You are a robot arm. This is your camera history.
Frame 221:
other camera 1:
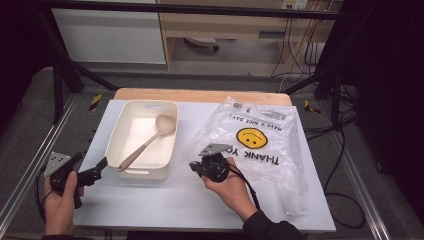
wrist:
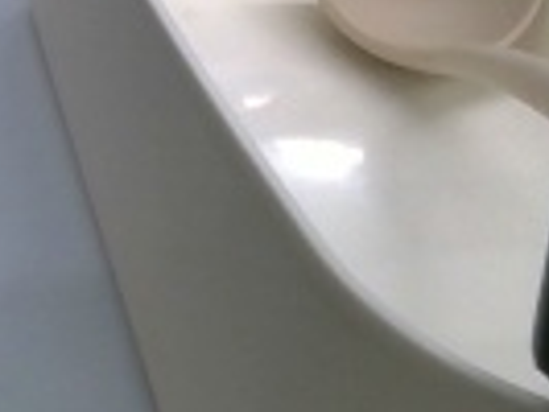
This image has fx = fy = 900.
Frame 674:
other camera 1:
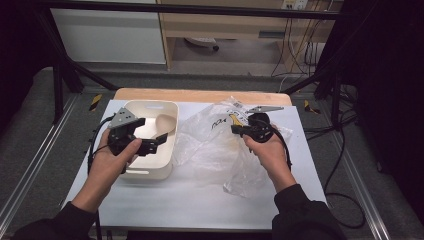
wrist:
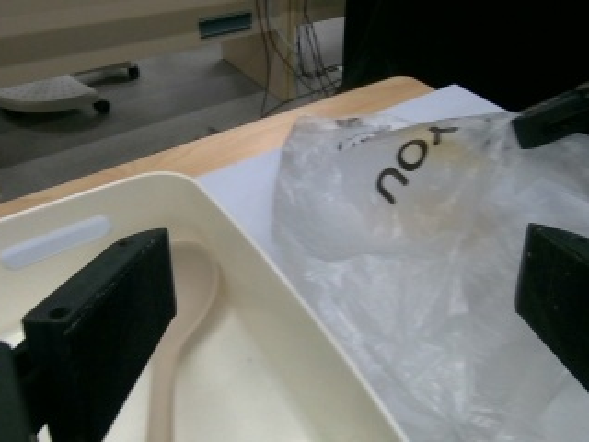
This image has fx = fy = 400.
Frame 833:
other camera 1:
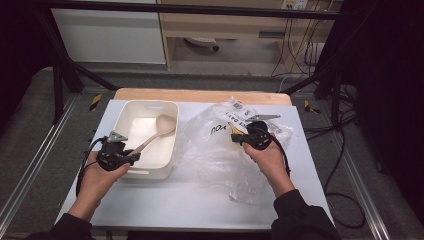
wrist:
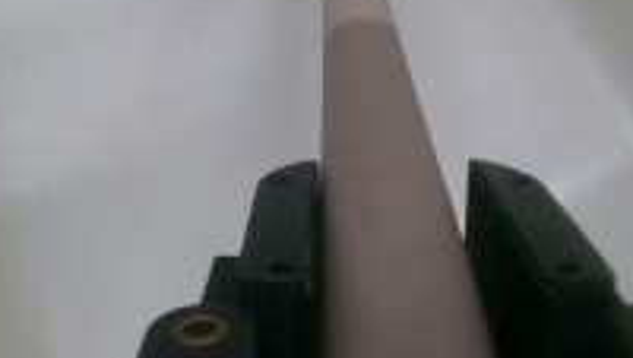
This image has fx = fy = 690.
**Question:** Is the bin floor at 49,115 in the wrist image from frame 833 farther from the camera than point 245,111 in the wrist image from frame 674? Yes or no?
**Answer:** No.

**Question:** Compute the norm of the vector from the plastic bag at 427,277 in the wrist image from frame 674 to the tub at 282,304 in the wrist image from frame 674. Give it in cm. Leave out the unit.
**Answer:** 15.5

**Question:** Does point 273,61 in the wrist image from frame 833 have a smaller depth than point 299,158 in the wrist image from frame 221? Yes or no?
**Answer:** Yes.

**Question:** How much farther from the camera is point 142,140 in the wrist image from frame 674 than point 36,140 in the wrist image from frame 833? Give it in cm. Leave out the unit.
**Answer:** 134.3

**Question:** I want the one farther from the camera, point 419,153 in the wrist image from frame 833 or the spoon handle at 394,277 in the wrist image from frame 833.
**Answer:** point 419,153 in the wrist image from frame 833

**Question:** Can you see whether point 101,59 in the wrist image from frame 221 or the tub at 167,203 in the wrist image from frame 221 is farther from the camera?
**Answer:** point 101,59 in the wrist image from frame 221

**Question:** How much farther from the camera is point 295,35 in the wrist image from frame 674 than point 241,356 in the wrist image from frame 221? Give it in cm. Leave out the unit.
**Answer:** 145.3

